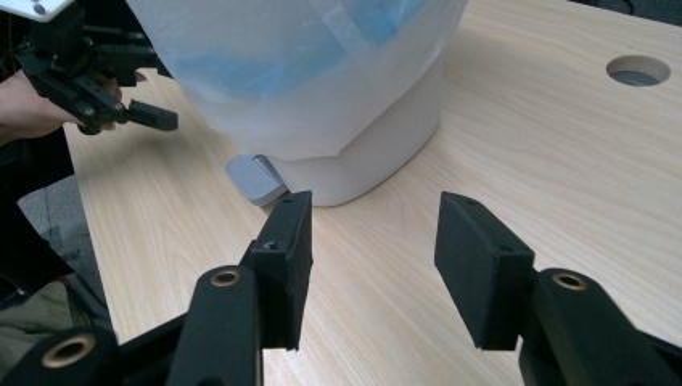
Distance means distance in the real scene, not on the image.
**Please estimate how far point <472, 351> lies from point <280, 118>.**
18.8 cm

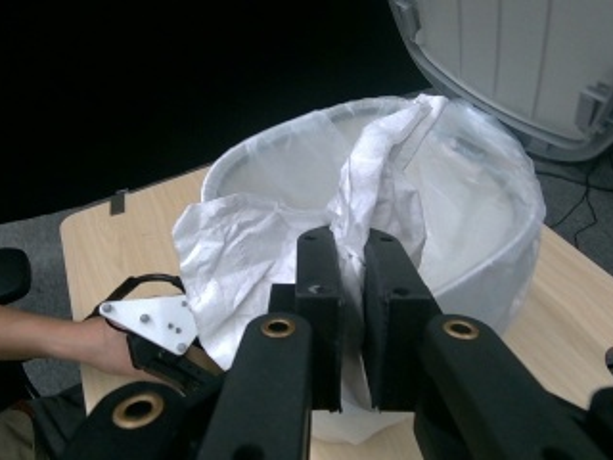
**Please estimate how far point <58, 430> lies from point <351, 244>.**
55.6 cm

